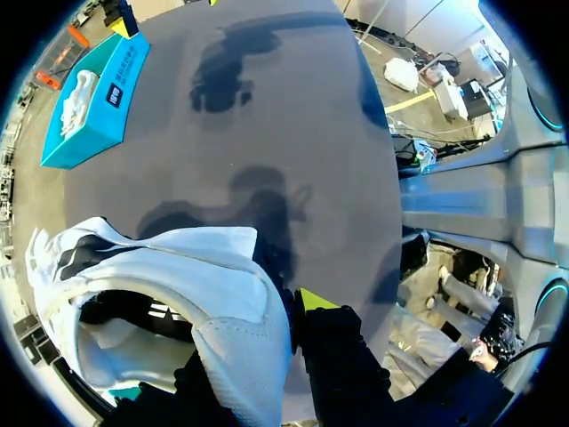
Input: Along the viewing direction, how far away is the surface at x=292, y=124 in mm?
Output: Around 343 mm
Input: Depth estimate for the surface at x=291, y=201, please. (Unit: mm)
Output: Around 350 mm
Input: Q: distance between the surface at x=328, y=300 and the surface at x=290, y=87 in mm?
Output: Around 467 mm
Input: depth from camera for the surface at x=290, y=87
(Unit: mm)
Output: Around 338 mm
Input: Which one is more distant from the lens: the surface at x=417, y=102 or the surface at x=328, y=300?
Output: The surface at x=417, y=102
